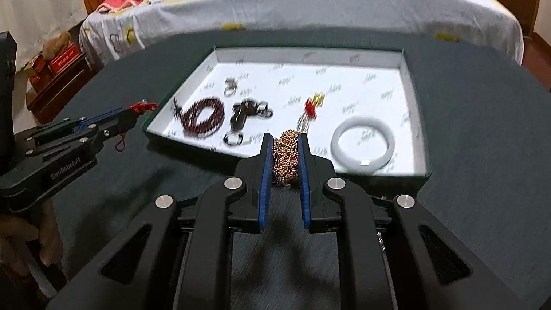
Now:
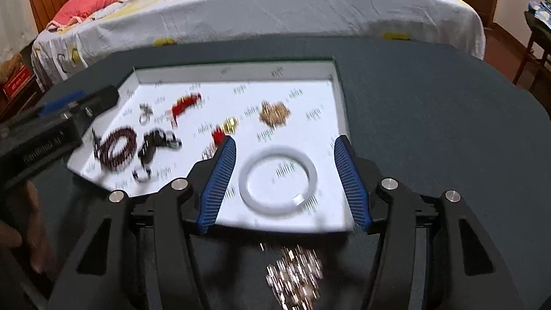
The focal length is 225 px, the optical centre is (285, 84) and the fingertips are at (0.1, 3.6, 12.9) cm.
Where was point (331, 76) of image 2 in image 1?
[399, 65]
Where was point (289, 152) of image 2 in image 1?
[372, 123]
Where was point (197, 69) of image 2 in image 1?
[281, 51]
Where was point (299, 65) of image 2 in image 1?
[373, 54]
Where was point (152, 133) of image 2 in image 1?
[243, 102]
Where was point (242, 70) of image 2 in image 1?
[323, 55]
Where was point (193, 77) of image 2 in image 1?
[275, 58]
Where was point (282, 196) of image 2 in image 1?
[367, 155]
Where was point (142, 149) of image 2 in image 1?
[234, 116]
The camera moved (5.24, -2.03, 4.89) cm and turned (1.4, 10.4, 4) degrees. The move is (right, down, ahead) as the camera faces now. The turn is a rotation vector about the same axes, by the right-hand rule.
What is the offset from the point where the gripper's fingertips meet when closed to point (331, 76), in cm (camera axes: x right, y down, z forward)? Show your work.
In image 1: (399, 65)
Lens distortion: too large to triangulate
Estimated depth ~ 29.3 cm
Right of the camera = (x - centre x) * depth / focal length = (331 - 285) * 29.3 / 225 = 6.0 cm
Down from the camera = (y - centre y) * depth / focal length = (76 - 84) * 29.3 / 225 = -1.0 cm
From the fingertips = (right, down, depth) - fingertips = (6.0, -1.0, 29.3) - (0.1, 3.6, 12.9) = (5.9, -4.6, 16.4) cm
Between the fingers? no
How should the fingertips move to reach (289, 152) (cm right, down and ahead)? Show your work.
In image 1: (372, 123)
Lens distortion: too large to triangulate
Estimated depth ~ 20.4 cm
Right of the camera ~ 0.3 cm
Down from the camera ~ 6.4 cm
From the fingertips = (right, down, depth) - fingertips = (0.3, 6.4, 20.4) - (0.1, 3.6, 12.9) = (0.2, 2.8, 7.5) cm
Between the fingers? no
